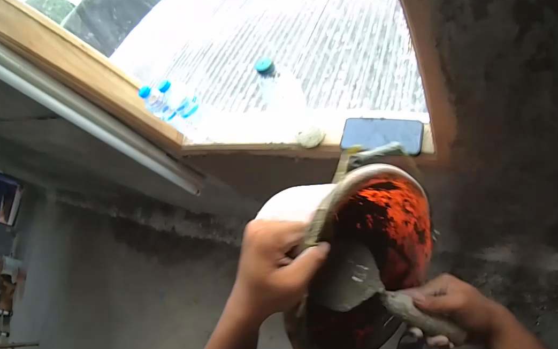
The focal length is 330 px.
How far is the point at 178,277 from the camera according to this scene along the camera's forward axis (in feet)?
6.19

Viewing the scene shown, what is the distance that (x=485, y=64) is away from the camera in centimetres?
31.5

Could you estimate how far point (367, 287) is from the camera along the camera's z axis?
37.5 centimetres

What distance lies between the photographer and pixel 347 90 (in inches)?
73.54

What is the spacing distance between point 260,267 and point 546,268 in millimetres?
1346

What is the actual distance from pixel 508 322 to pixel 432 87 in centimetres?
32.2

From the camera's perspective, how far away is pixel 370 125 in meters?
0.68

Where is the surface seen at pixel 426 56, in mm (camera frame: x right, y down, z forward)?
(174, -149, 353)

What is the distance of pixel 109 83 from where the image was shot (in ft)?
2.32

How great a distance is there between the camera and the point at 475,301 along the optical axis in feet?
1.11

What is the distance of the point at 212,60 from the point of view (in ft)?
8.73

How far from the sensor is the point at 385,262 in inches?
21.18

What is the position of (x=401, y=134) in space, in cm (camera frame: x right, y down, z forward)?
(26.0, -9.3, 67.1)

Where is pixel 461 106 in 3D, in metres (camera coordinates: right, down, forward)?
(0.250, -0.106, 0.404)
